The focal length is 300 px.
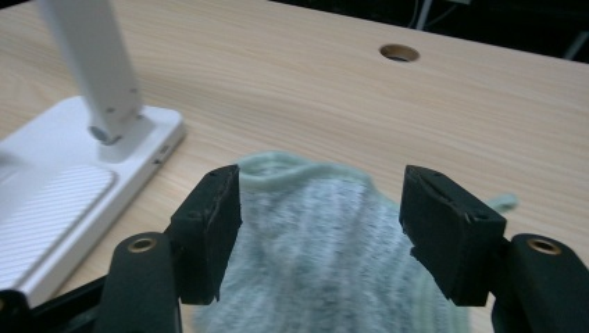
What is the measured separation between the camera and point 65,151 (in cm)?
22.0

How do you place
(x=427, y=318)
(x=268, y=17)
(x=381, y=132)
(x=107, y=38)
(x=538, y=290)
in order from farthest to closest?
(x=268, y=17)
(x=381, y=132)
(x=107, y=38)
(x=427, y=318)
(x=538, y=290)

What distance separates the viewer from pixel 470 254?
0.068 metres

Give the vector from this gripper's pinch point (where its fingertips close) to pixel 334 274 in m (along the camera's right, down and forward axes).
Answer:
(0.013, 0.052, 0.050)

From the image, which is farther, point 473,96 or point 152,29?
point 152,29

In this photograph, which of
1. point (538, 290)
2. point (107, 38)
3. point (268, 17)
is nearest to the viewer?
point (538, 290)

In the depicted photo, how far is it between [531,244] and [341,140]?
0.650 feet

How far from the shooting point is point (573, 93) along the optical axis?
321 mm

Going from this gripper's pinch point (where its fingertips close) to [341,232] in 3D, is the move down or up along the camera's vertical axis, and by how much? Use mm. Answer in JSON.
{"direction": "down", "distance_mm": 32}

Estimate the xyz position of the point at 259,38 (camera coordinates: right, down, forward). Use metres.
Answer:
(-0.045, -0.167, 0.393)

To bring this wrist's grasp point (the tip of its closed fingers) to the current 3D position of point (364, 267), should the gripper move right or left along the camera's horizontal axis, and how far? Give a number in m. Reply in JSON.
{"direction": "right", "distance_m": 0.030}

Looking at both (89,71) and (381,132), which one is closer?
(89,71)

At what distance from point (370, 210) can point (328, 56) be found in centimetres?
23.6

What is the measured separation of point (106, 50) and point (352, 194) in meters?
0.172

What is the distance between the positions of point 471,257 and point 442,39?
423mm

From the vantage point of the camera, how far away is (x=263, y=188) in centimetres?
19.1

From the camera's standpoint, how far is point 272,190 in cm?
19.2

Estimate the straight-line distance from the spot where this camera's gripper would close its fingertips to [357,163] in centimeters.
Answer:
13.4

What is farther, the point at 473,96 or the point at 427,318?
the point at 473,96

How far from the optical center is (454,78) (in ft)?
1.102

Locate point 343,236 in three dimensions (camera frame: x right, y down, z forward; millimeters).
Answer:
(29, 41, 176)

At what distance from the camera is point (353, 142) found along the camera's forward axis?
0.257 m

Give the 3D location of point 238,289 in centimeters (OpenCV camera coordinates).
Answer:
(-2.9, 6.4, 15.5)

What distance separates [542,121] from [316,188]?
245 millimetres

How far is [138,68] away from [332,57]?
0.222m

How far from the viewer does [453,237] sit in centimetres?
7.1

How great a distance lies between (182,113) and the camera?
27.9cm
